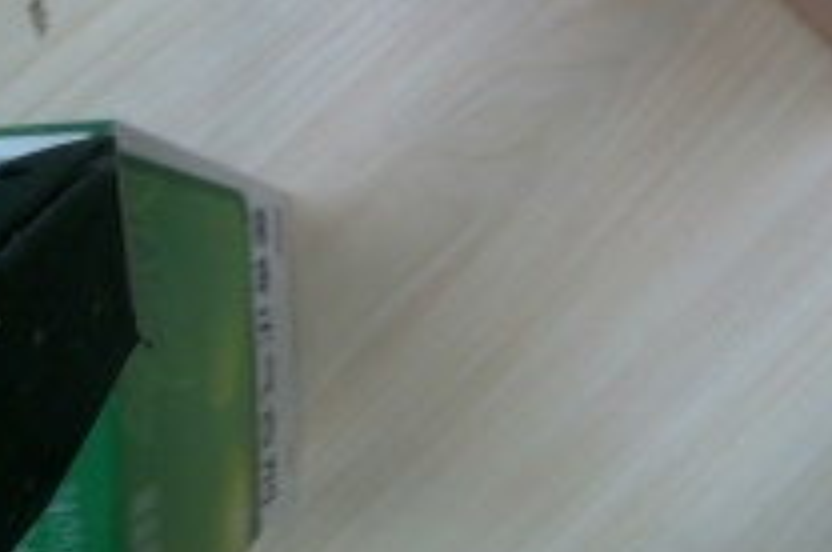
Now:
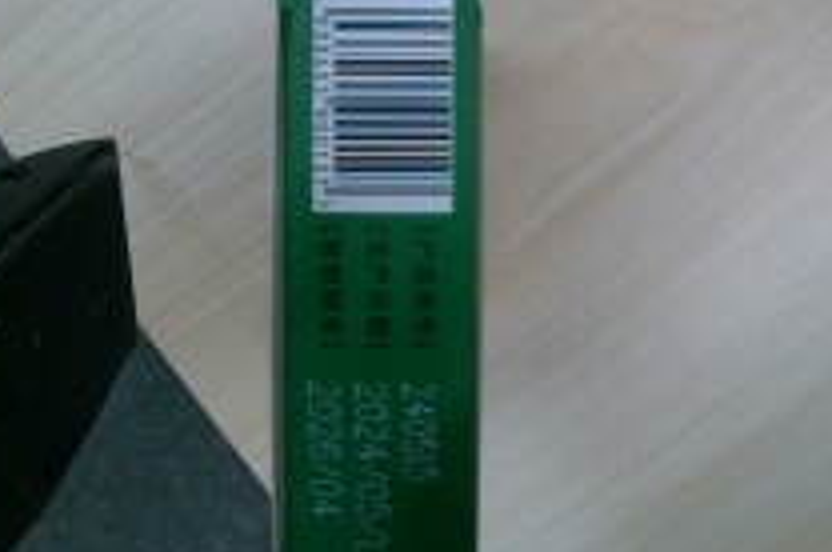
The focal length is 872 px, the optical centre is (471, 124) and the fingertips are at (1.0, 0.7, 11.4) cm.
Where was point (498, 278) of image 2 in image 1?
[313, 414]
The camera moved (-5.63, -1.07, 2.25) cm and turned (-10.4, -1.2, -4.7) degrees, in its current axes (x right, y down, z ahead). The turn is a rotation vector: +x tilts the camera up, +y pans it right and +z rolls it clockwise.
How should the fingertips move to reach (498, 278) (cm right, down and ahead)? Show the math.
In image 1: (313, 414)
Lens distortion: small
Without the rotation = (313, 414) rotated by (10.4, 1.2, 4.7) degrees = (322, 234)
Parallax in x = 322 - 498 = -176 px
Pixels from centre = 322 - 471 = -149 px
Depth = (focal length * move right - pixels from centre * move ahead) / parallax = (872 * (-5.63) - (-149) * 2.25) / (-176) = (-4909.36 - (-335.25)) / (-176) = -4574.11 / (-176) = 26.0 cm
Right of the camera = (x - centre x) * depth / focal length = (498 - 471) * 26.0 / 872 = 0.8 cm
Down from the camera = (y - centre y) * depth / focal length = (278 - 124) * 26.0 / 872 = 4.6 cm
Offset = (right, down, depth) - fingertips = (0.8, 4.6, 26.0) - (1.0, 0.7, 11.4) = (-0.2, 3.9, 14.6) cm
Between the fingers? no
